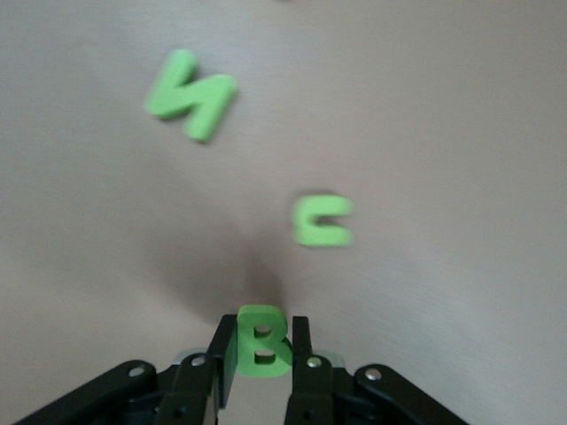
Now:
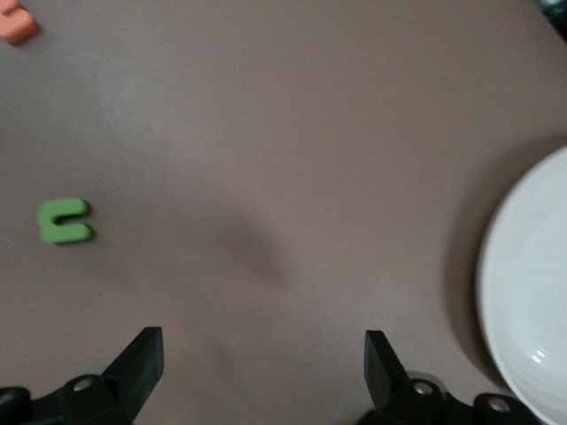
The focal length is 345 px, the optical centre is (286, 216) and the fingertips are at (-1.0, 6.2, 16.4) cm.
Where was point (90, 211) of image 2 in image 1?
[352, 212]
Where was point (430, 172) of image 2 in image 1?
out of view
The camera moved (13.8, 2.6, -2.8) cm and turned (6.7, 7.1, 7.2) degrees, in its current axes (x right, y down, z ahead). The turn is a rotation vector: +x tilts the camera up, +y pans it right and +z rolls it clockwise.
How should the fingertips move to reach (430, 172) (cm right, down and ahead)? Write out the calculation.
In image 1: out of view, so can't triangulate
Estimated depth ≈ 23.7 cm
Right of the camera = (x − centre x) × depth / focal length = (430 − 286) × 23.7 / 345 = 9.9 cm
Down from the camera = (y − centre y) × depth / focal length = (172 − 216) × 23.7 / 345 = -3.0 cm
From the fingertips = (right, down, depth) − fingertips = (9.9, -3.0, 23.7) − (-1.0, 6.2, 16.4) = (10.9, -9.2, 7.3) cm
Between the fingers? no
